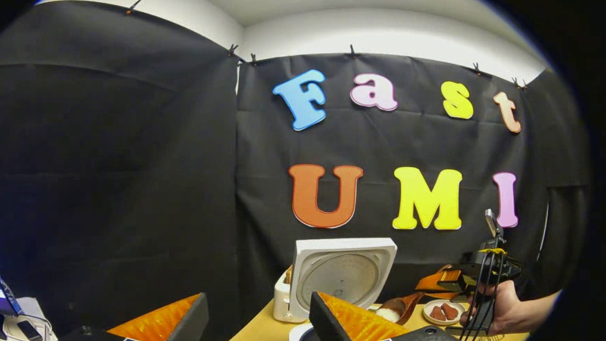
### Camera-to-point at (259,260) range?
93.3 centimetres

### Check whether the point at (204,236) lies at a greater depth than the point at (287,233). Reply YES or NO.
NO

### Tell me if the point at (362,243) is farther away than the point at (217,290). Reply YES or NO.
NO

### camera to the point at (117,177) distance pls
46.8 centimetres

